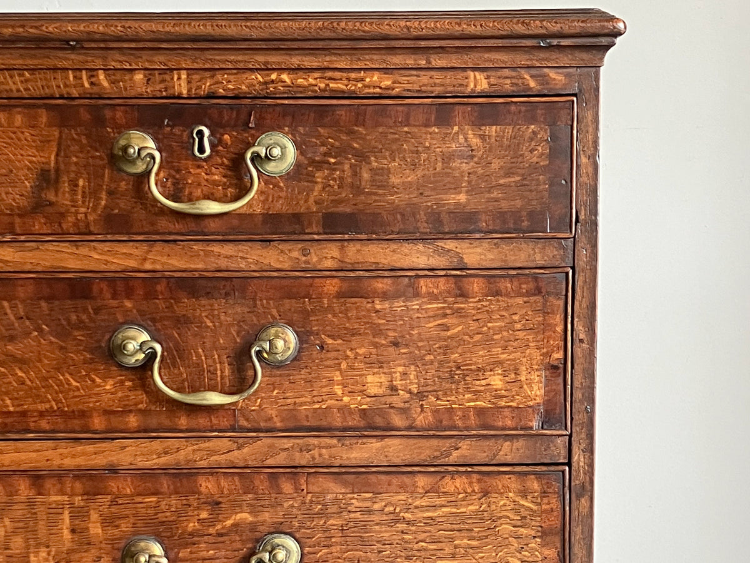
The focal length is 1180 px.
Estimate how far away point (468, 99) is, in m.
0.785
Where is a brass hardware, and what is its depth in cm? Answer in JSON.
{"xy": [262, 346], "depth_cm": 79.4}
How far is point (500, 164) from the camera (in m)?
0.790
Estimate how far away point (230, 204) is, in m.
0.780
